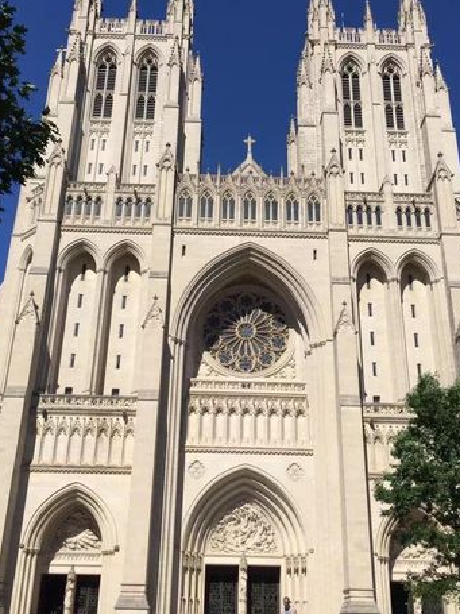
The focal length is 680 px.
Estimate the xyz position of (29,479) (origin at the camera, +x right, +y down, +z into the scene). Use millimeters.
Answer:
(-9142, 7823, 31824)

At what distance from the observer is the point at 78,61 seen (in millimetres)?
42625

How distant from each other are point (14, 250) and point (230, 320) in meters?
12.6

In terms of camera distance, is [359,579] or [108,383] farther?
[108,383]

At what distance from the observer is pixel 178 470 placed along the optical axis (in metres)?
33.2

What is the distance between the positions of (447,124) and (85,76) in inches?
916

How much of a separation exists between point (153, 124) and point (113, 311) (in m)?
13.1

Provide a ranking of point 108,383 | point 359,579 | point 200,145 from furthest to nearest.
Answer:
point 200,145, point 108,383, point 359,579

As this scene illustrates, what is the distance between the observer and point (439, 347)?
36.1 m

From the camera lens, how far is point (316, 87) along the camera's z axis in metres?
45.0

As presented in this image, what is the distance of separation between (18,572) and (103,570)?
3.59 meters

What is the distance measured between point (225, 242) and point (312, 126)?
42.7 ft

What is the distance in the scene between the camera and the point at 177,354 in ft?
115

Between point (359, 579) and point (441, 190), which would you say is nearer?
point (359, 579)

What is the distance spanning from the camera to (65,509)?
31.9 metres

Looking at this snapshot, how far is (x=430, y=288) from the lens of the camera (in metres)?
37.5

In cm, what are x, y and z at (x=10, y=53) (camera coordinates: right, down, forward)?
(-466, -538, 1427)

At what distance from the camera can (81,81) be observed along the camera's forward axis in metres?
42.7

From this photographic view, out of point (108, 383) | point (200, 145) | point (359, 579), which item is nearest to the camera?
point (359, 579)

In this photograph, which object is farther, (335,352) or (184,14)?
(184,14)

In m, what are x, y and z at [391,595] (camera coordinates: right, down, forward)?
(7.41, 13.16, 32.12)

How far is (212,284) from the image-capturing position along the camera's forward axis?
37.2 metres

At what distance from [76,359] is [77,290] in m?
3.91
